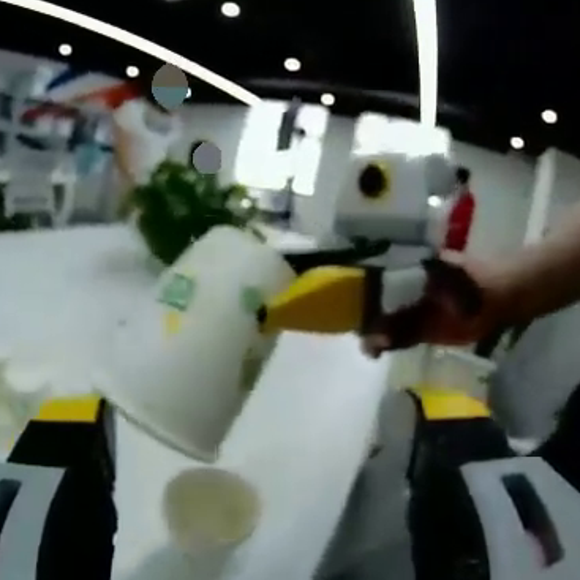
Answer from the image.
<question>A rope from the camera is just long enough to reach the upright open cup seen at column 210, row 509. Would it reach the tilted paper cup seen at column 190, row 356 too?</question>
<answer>yes</answer>
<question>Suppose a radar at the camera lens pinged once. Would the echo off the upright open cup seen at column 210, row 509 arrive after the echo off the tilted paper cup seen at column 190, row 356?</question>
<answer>yes</answer>
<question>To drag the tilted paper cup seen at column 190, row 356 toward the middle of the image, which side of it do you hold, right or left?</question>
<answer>right</answer>
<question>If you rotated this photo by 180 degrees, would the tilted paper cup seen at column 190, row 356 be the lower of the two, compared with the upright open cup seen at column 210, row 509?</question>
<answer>yes</answer>
